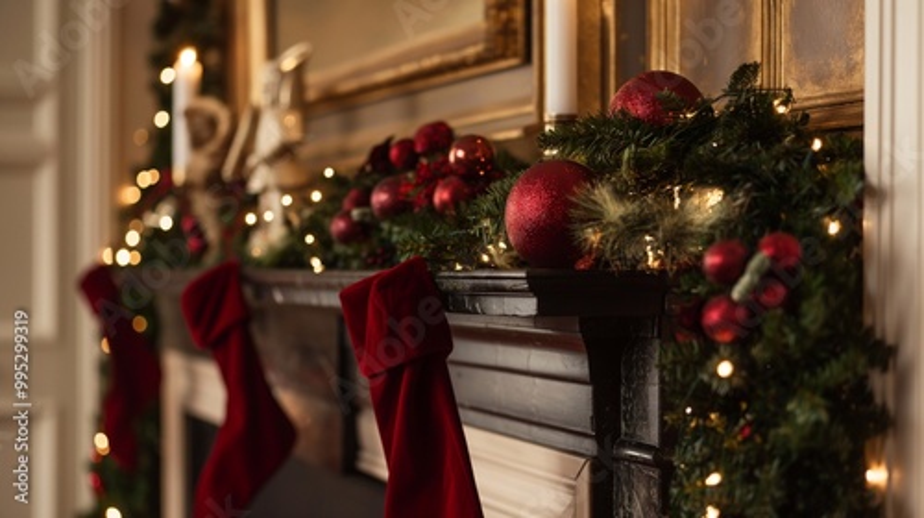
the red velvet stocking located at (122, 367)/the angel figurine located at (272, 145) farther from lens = red velvet stocking
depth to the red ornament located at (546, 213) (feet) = 6.0
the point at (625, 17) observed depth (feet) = 6.9
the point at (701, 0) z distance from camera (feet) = 6.6
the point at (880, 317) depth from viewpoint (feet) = 5.7
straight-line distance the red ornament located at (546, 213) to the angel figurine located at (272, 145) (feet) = 2.8
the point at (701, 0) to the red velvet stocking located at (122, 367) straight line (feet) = 5.1
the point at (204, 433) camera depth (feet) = 10.2
